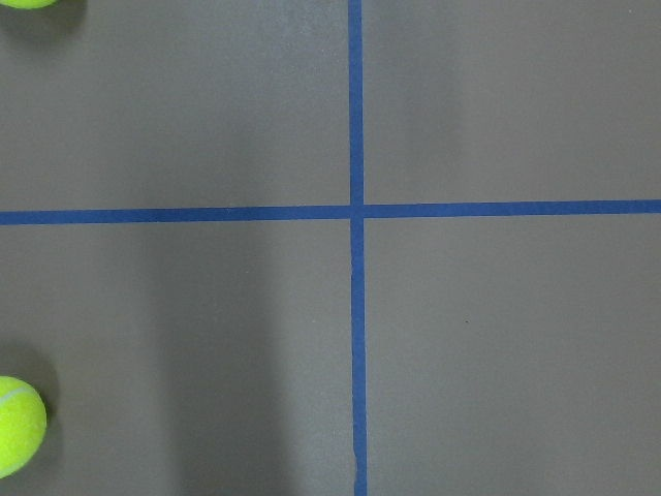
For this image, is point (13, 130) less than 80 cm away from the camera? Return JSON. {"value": true}
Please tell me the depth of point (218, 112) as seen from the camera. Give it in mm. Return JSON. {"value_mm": 353}
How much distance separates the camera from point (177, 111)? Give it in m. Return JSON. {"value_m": 0.353}
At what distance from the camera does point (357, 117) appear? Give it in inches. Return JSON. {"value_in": 13.9}
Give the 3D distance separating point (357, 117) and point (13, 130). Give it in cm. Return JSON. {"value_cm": 25.6}
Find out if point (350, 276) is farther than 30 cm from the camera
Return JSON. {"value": true}
